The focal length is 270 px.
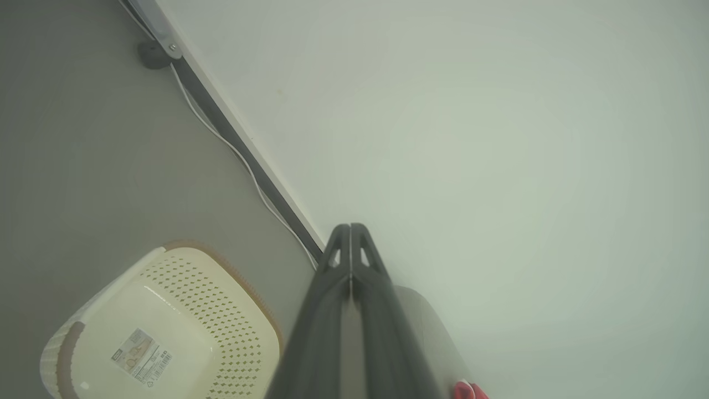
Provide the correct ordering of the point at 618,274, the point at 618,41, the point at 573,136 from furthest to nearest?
the point at 618,274 → the point at 573,136 → the point at 618,41

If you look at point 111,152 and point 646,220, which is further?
point 646,220

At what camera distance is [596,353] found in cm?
87.2

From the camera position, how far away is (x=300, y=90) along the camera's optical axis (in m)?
0.613

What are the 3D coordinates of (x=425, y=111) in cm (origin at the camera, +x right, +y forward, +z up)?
(15.7, 58.4, 17.4)

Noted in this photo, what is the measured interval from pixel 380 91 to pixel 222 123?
0.408 metres

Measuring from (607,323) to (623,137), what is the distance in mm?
615

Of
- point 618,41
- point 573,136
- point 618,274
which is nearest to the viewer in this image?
point 618,41

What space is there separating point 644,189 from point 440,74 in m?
0.501

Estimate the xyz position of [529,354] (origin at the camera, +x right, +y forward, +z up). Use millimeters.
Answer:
(645, 969, -592)

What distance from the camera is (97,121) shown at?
1.486 ft

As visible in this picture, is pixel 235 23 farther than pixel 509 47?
Yes

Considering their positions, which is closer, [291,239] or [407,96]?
[407,96]

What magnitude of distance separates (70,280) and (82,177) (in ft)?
0.516

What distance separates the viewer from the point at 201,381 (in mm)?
453

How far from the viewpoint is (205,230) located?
57.3 cm

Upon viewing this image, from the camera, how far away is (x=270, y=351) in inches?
18.19

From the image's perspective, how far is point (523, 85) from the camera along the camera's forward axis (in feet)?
1.690

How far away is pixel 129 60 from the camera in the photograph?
0.535 metres

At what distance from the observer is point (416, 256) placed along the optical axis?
826 millimetres

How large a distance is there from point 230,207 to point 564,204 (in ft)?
2.586

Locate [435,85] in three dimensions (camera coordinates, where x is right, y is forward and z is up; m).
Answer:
(0.168, 0.551, 0.217)

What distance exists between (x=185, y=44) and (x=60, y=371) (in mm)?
626
